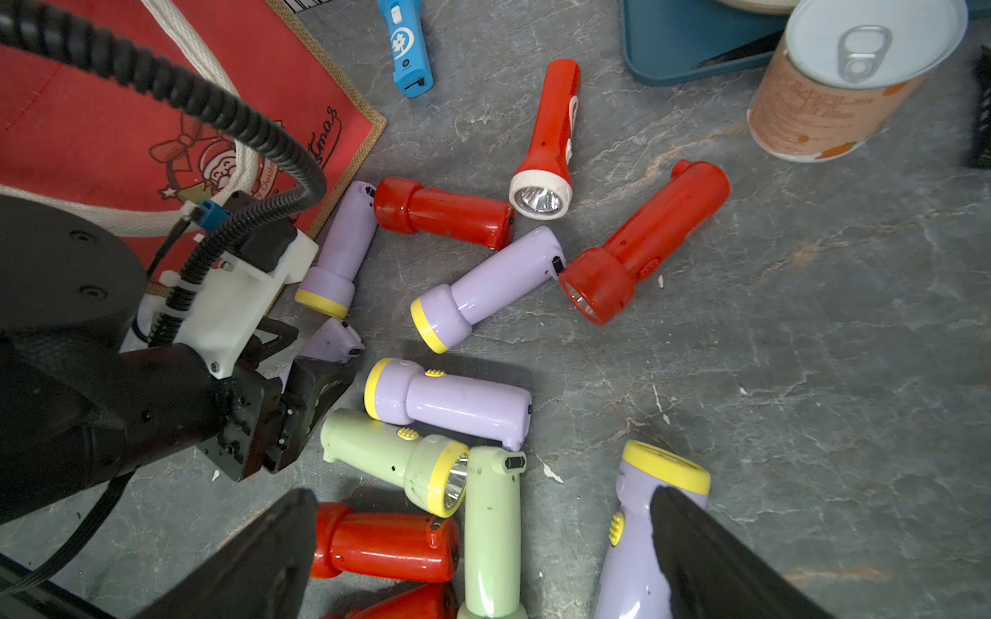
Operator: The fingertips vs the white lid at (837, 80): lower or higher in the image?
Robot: In the image, the fingertips appear lower than the white lid at (837, 80).
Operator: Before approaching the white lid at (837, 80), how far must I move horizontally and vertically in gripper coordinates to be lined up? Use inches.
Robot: Go 7.5 in to the right and 4.2 in up.
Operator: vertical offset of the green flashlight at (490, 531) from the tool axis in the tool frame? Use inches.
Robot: Shift 4.9 in down.
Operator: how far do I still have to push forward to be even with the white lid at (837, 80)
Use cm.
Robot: That'd be 16.0 cm.
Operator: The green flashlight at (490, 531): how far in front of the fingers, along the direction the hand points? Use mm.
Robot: Looks like 73 mm.
